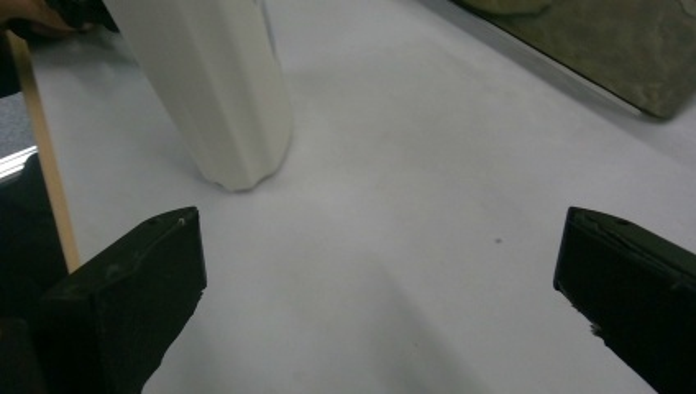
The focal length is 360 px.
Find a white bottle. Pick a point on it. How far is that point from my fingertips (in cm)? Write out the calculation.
Where the fingertips would meet: pixel (375, 217), depth ≈ 11.2 cm
White bottle: pixel (199, 41), depth ≈ 12.6 cm
Ahead = object depth - fingertip depth = 12.6 - 11.2 = 1.4 cm
Right of the fingertips ≈ -6.1 cm
Down from the fingertips ≈ -6.2 cm
Distance = sqrt(ahead^2 + right^2 + down^2) = sqrt(1.4^2 + (-6.1)^2 + (-6.2)^2) = 8.8 cm
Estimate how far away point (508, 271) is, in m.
0.163
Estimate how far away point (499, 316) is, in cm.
15.2
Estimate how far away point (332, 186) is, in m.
0.195
